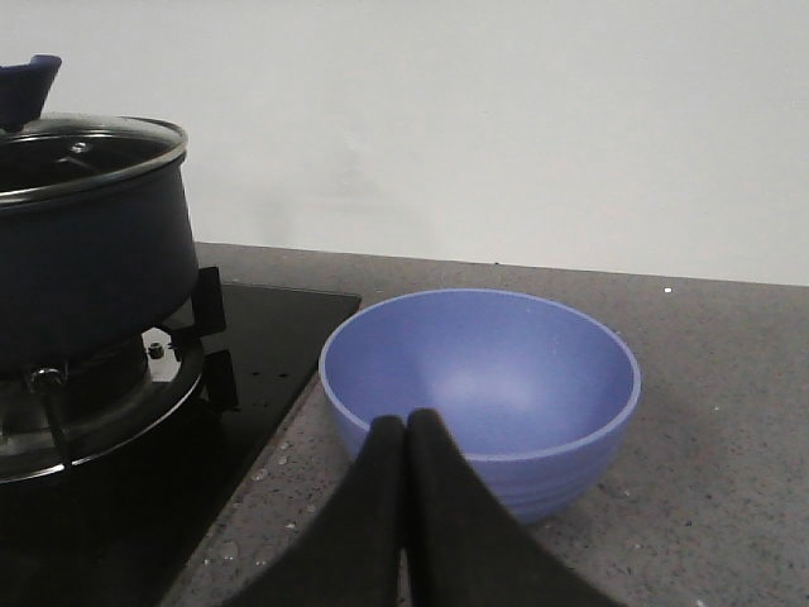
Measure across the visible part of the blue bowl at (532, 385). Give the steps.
Physical span ≈ 14.6 cm
Opposite edges: (334, 334), (619, 442)
Span in the image = √((619 - 334)² + (442 - 334)²) = 305 px
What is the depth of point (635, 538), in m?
0.286
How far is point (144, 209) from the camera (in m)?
0.316
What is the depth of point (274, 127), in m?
0.594
